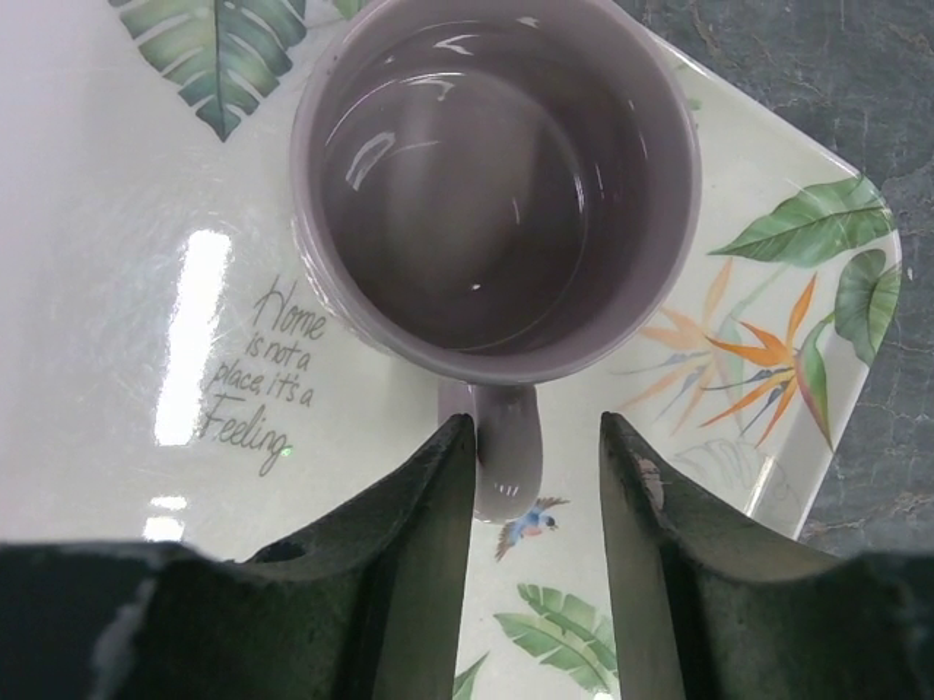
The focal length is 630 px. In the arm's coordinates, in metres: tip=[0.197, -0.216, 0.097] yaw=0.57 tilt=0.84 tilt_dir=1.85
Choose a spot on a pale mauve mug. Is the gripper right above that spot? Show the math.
Pale mauve mug: at (495, 153)
Where the gripper would land: (526, 425)
Error right in the picture ≈ 0.003 m
Error up in the picture ≈ 0.075 m
Picture right, in the arm's axes = (cos(yaw), sin(yaw)) = (cos(0.57), sin(0.57)) = (0.842, 0.540)
Picture up, in the arm's axes = (-sin(yaw), cos(yaw)) = (-0.540, 0.842)
Move = error right * picture right + error up * picture up = 0.003 * (0.842, 0.540) + 0.075 * (-0.540, 0.842) = (-0.038, 0.065) m
Goal = tip + move = (0.197, -0.216) + (-0.038, 0.065) = (0.159, -0.151) m
Distance to move = sqrt((-0.038)^2 + 0.065^2) = 0.075 m
Lined up (within 0.02 m)? 0.075 >= 0.02, so no
